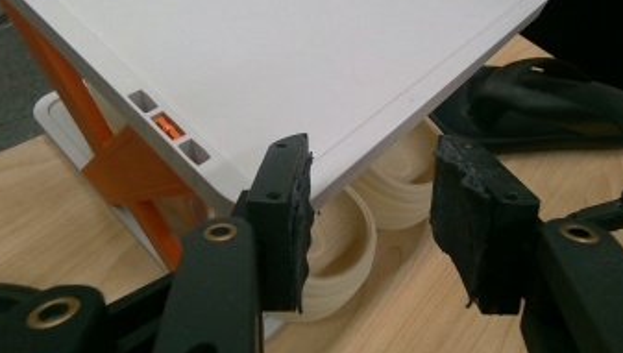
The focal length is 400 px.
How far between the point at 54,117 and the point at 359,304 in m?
0.273

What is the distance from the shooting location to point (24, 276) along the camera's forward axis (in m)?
0.260

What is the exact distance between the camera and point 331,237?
25.6 cm

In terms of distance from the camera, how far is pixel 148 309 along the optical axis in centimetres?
7.2

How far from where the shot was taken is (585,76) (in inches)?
16.59

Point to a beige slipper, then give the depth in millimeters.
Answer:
(339, 246), 251 millimeters

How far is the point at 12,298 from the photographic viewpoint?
0.761ft

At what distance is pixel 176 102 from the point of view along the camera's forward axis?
13.6 cm

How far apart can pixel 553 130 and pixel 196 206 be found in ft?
1.113

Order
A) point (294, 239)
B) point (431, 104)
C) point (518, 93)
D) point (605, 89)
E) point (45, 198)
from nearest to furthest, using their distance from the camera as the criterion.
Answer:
point (294, 239), point (431, 104), point (45, 198), point (518, 93), point (605, 89)

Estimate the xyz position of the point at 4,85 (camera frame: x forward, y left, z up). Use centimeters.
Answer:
(115.2, 85.6, 25.4)

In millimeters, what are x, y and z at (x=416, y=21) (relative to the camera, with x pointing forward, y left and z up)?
(186, -50, 74)

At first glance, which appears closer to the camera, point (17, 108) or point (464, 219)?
point (464, 219)

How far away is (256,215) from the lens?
7.7 cm

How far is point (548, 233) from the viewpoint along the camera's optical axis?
0.222ft

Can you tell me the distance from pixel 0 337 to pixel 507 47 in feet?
1.843

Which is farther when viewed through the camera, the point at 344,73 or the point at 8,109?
the point at 8,109

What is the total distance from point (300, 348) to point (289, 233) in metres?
0.205
